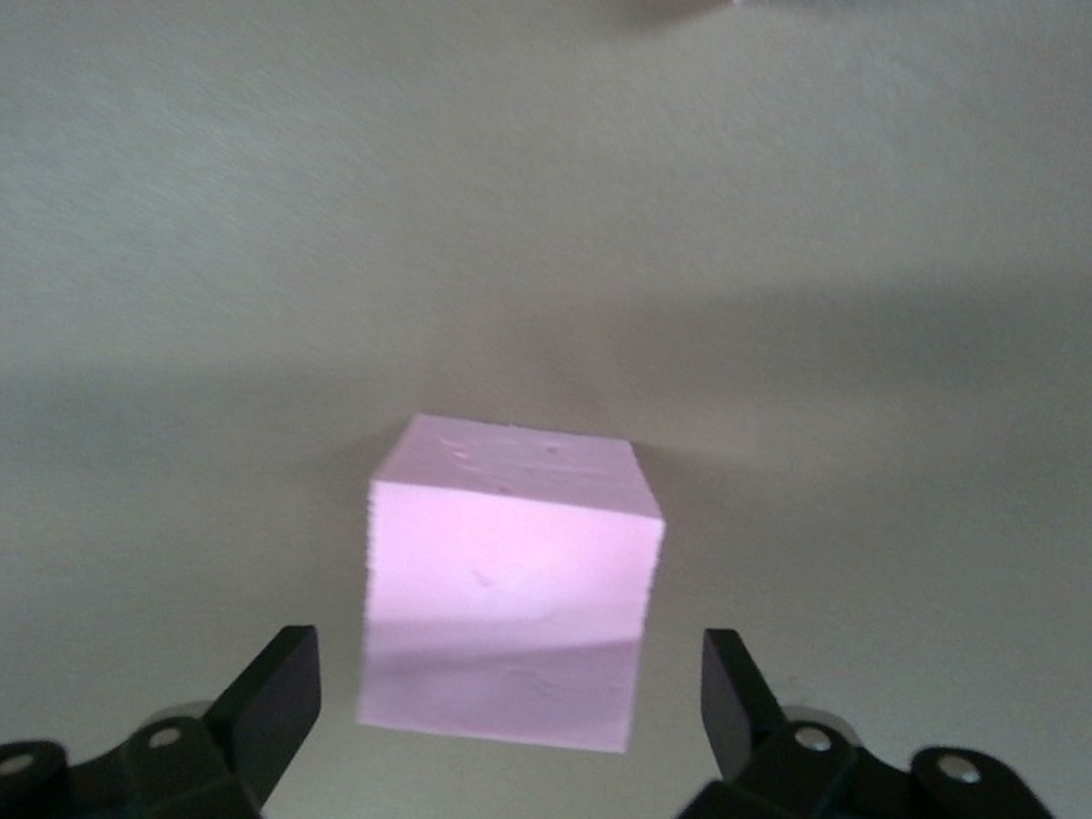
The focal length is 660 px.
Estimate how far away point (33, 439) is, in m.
0.192
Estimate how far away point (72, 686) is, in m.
0.212
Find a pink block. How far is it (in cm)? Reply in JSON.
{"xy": [514, 553], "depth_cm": 13.7}
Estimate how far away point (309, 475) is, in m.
0.195
